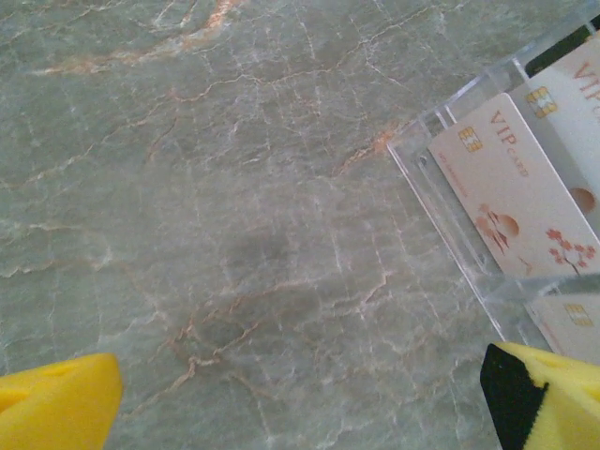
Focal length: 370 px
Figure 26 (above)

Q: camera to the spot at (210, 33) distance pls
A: Approx. 7.8 in
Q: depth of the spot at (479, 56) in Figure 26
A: Approx. 8.3 in
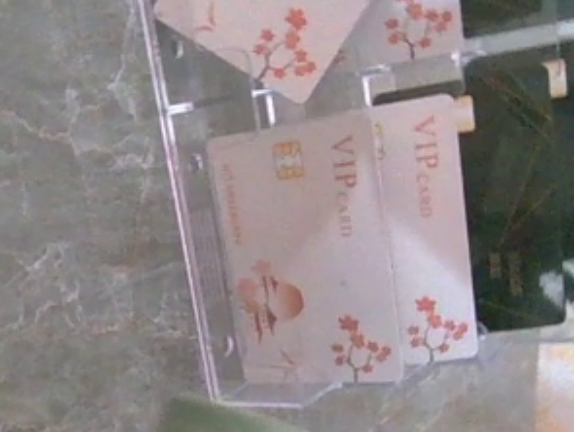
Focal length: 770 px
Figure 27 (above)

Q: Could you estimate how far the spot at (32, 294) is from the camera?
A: Approx. 7.4 in
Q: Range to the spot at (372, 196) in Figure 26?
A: Approx. 7.8 in
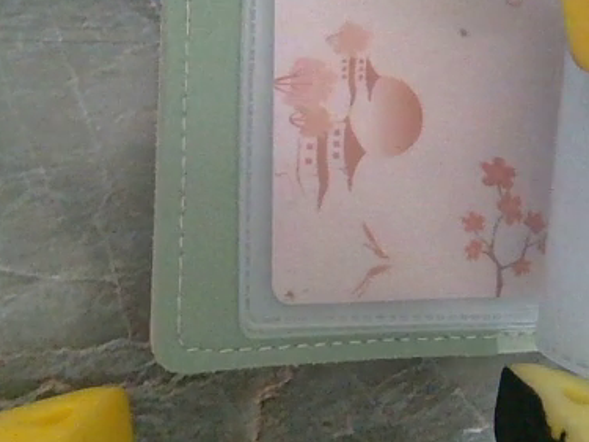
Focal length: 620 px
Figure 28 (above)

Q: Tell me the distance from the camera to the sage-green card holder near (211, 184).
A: Approx. 3.9 in
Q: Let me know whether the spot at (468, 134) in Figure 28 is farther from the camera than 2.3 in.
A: Yes
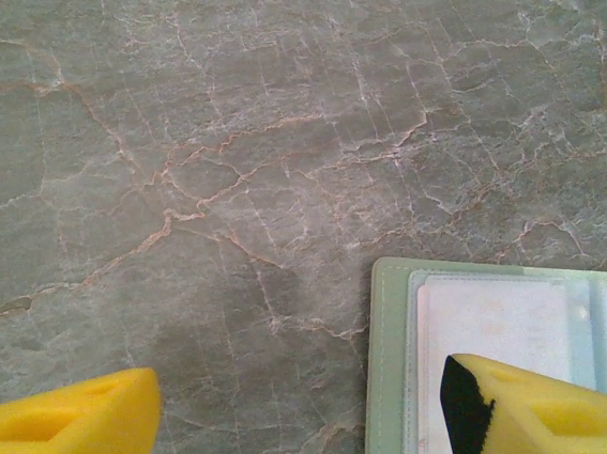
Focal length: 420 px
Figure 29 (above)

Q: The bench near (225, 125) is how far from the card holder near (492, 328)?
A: Approx. 4.9 in
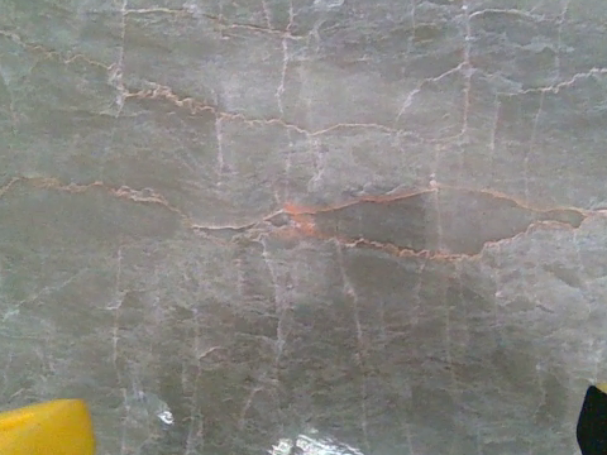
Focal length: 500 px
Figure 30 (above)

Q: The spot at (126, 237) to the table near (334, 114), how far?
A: Approx. 2.5 in
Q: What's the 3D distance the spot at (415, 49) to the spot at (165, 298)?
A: Approx. 3.6 in
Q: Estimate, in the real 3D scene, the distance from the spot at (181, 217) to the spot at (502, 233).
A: Approx. 3.2 in
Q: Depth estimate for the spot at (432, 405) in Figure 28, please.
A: Approx. 4.3 in
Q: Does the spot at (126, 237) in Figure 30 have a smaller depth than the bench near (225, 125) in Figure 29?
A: Yes
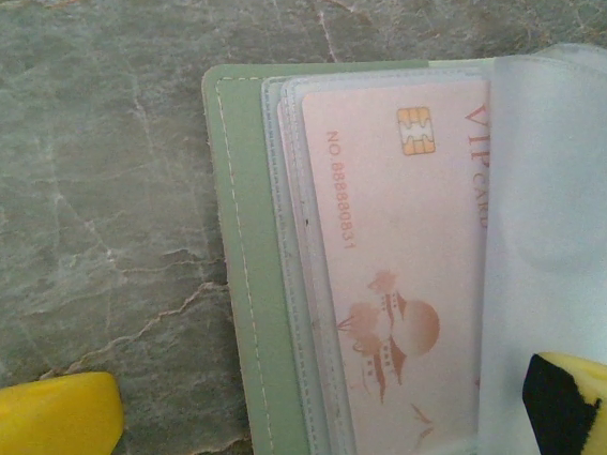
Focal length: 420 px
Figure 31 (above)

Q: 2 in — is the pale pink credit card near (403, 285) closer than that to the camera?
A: No
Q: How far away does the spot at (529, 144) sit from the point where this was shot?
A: Approx. 4.3 in
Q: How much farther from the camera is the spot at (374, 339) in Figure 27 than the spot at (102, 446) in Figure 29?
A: 7.2 in
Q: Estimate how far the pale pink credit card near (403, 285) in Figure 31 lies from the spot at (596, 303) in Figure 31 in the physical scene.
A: Approx. 2.3 in
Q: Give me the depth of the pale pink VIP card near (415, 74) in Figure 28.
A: Approx. 4.0 in
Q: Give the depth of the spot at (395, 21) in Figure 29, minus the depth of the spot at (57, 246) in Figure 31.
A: 3.0 in
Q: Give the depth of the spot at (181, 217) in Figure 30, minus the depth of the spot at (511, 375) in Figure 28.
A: 1.7 in
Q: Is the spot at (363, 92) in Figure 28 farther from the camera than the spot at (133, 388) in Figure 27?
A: No
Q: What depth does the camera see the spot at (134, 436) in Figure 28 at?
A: Approx. 3.9 in
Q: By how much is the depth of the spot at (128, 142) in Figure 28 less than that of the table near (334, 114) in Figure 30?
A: 1.1 in
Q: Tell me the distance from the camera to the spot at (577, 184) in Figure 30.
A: Approx. 4.7 in
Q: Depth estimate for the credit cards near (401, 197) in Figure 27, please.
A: Approx. 10.0 in
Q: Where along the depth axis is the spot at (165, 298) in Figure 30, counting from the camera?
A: Approx. 5.2 in
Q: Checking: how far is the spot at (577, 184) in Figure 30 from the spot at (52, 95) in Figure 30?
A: Approx. 5.4 in
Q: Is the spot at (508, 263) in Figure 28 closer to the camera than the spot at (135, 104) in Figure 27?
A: Yes
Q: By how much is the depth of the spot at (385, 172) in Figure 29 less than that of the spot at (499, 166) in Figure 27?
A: 4.0 in
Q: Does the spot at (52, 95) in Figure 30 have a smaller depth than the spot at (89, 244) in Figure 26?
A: Yes
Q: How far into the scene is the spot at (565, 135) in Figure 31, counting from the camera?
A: Approx. 4.4 in
